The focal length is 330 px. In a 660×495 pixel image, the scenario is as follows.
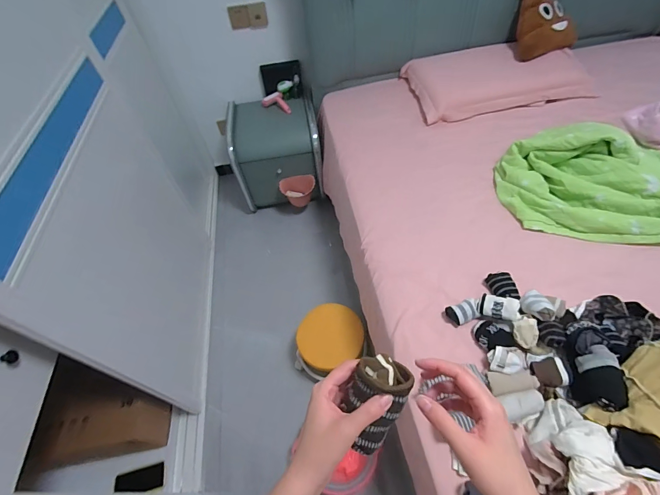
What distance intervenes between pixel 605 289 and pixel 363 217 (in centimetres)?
69.7

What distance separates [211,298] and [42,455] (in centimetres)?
76.4

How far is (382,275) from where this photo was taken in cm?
98.0

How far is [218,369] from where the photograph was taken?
140.6 cm

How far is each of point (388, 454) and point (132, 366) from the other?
114.2cm

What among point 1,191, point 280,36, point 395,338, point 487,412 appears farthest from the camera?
point 280,36

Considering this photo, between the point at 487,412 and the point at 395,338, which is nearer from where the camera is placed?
the point at 487,412

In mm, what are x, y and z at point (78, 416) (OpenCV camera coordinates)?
(-824, 556, 1076)

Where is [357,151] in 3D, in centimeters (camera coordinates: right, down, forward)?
(11.4, -39.7, 134.8)

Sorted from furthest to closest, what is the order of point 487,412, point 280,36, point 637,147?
point 280,36 > point 637,147 > point 487,412

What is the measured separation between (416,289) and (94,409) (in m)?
1.124

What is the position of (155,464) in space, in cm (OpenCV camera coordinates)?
(-60.3, 74.8, 112.9)

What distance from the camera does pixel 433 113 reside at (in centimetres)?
136.3

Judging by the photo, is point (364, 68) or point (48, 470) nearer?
point (48, 470)

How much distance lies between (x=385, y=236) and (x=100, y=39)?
1.265m

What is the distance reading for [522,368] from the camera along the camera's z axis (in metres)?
0.754

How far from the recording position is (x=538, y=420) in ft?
2.279

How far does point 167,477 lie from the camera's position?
112.5cm

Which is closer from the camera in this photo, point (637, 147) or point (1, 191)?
point (1, 191)

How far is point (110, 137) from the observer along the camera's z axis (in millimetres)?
1087

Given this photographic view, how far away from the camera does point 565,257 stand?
36.06 inches

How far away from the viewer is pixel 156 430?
46.22 inches

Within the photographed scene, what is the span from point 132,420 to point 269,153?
52.63 inches
